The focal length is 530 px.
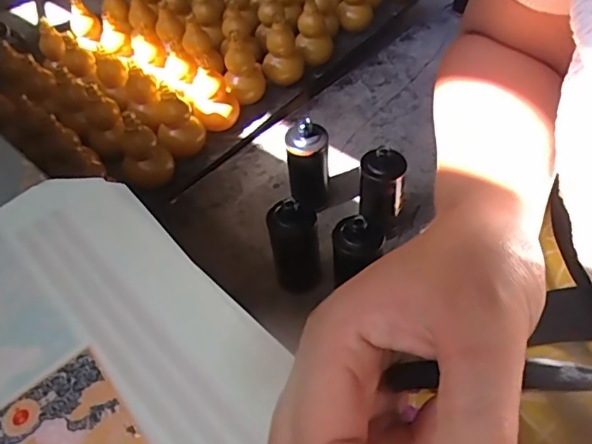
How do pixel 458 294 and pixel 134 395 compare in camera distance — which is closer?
pixel 458 294

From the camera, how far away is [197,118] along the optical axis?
1149 mm

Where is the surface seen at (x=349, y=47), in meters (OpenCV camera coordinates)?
(0.141, -0.462, 1.387)

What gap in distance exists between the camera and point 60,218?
1.295 ft

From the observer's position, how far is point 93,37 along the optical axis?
134.5cm

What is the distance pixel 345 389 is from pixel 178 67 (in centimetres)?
114.3

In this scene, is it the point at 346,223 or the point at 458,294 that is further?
the point at 346,223

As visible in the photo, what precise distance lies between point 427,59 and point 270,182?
22.37 inches

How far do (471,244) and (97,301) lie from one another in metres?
0.253

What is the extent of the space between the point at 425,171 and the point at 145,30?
697mm

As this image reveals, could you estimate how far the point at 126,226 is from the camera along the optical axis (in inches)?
15.10

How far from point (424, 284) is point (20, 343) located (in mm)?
273

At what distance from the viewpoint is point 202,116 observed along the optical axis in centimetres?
116.2

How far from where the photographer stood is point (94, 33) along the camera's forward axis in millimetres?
1329

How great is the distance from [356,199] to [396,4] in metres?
0.766

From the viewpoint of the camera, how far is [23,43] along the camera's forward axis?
5.390ft

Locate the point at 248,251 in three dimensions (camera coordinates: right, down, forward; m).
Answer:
(-0.086, 0.053, 0.971)

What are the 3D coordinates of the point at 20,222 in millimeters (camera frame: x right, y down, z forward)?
(-201, 0, 396)

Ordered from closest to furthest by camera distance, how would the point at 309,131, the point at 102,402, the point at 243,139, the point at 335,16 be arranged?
the point at 102,402
the point at 309,131
the point at 243,139
the point at 335,16

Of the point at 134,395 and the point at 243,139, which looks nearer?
the point at 134,395

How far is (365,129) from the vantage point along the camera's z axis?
1.185 m

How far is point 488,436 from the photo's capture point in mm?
133

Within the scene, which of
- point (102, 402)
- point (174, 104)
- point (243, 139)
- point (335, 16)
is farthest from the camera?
point (335, 16)
